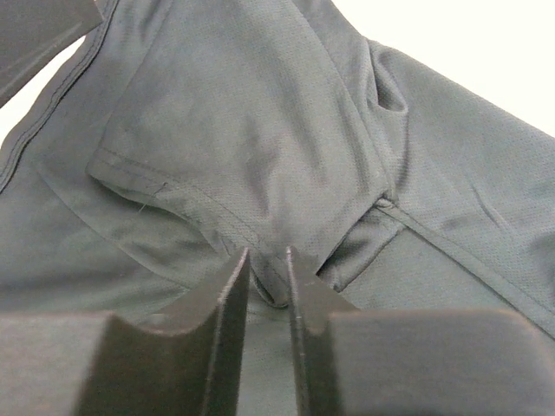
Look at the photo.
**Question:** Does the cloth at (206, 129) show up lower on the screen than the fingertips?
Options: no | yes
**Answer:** no

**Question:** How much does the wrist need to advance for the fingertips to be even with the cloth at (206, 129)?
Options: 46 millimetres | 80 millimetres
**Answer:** 80 millimetres

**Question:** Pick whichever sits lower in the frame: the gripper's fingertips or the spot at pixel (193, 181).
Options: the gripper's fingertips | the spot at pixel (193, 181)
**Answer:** the gripper's fingertips

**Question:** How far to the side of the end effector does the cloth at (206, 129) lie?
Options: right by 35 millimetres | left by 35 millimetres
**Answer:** left by 35 millimetres

